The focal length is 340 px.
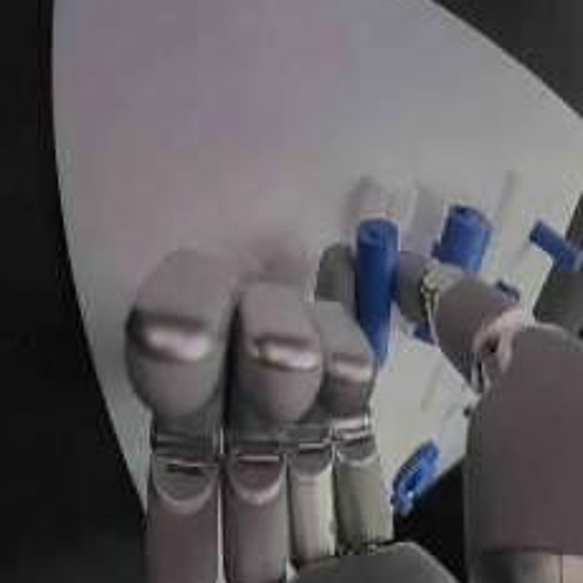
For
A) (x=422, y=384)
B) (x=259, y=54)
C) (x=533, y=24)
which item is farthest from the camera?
(x=422, y=384)

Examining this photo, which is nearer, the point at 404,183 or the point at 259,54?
the point at 259,54

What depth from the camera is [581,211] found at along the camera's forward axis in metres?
0.274

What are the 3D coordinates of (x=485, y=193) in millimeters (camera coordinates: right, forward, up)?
(111, 178, 50)

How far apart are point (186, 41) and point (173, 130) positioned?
2.1 centimetres

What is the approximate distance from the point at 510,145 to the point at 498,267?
77mm

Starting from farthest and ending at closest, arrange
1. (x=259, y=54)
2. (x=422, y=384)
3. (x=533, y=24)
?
(x=422, y=384), (x=533, y=24), (x=259, y=54)

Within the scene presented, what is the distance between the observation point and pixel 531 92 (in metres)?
0.159

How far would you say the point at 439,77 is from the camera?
0.132 metres

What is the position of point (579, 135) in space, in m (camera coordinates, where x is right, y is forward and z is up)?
(0.221, 0.201, 0.113)

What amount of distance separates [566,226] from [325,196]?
10.90 inches

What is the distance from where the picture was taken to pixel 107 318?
0.115 m

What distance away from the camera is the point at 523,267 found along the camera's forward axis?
0.242 meters

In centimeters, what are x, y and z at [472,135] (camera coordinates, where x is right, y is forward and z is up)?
(8.9, 15.4, 6.8)

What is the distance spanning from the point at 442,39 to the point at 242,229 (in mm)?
104

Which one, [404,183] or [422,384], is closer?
[404,183]

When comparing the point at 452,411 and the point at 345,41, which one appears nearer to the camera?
the point at 345,41

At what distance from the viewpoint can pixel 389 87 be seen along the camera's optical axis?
0.412 ft

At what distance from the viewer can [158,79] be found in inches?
3.68

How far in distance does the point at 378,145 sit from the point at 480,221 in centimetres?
5.7

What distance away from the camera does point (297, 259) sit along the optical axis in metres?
0.143

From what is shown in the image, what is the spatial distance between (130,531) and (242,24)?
189 millimetres

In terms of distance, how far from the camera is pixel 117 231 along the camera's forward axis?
0.348ft
